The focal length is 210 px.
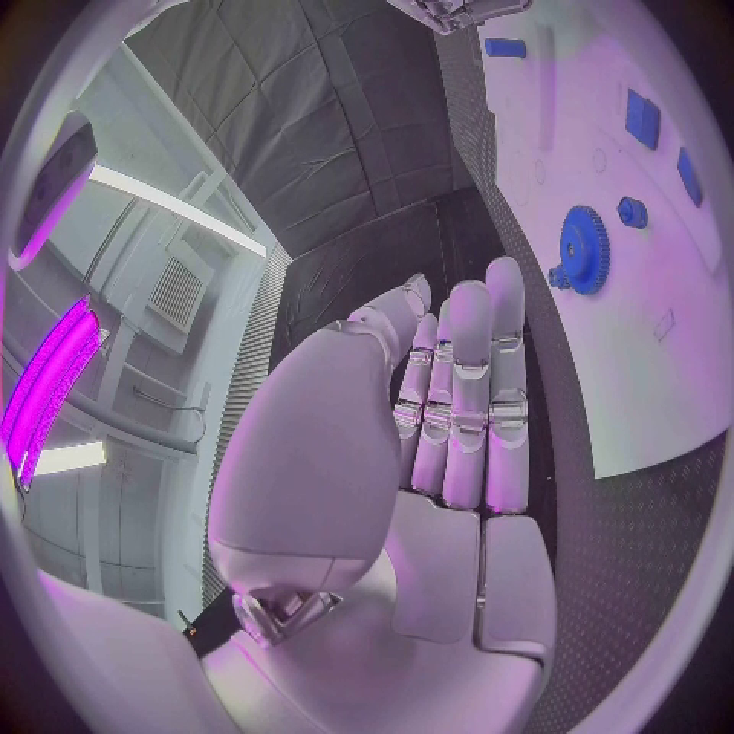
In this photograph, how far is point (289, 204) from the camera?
3.283 feet

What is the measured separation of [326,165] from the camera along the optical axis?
0.839 metres

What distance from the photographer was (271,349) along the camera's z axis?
3.655 feet

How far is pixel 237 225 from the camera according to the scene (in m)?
1.898

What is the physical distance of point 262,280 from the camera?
1.454m

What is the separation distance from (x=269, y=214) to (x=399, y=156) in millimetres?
798

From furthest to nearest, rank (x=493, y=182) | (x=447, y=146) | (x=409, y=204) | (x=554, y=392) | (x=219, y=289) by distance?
(x=219, y=289)
(x=409, y=204)
(x=447, y=146)
(x=493, y=182)
(x=554, y=392)

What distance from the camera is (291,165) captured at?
0.824 m

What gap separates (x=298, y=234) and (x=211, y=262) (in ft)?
4.192

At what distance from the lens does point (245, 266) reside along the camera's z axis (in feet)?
5.493

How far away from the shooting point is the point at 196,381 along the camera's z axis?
1.350 meters

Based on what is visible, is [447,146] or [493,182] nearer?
[493,182]

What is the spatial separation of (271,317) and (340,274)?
0.532m

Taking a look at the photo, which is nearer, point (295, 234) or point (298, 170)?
point (298, 170)

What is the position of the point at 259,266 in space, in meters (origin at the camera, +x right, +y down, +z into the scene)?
(-0.963, -0.709, 1.568)

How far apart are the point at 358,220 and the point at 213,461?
148.5 cm

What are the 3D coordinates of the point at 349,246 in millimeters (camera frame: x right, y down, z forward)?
(-115, -547, 1082)

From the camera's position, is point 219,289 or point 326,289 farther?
point 219,289

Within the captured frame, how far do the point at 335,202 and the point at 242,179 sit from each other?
55.5 cm

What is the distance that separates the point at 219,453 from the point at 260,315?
2.532 ft

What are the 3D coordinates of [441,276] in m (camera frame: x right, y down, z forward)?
(0.282, -0.293, 0.759)

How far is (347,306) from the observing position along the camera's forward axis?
942mm

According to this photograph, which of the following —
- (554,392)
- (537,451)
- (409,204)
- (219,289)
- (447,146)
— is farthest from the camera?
(219,289)
